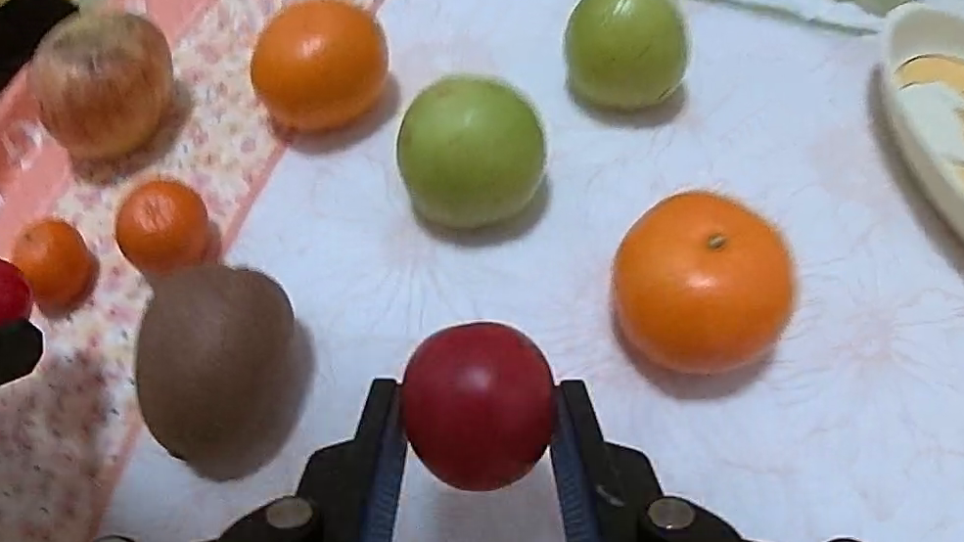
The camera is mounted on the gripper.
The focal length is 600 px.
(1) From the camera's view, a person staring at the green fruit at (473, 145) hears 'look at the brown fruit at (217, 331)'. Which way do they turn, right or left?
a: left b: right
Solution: a
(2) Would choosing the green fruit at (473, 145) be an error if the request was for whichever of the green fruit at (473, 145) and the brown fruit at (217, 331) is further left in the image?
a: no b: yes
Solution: b
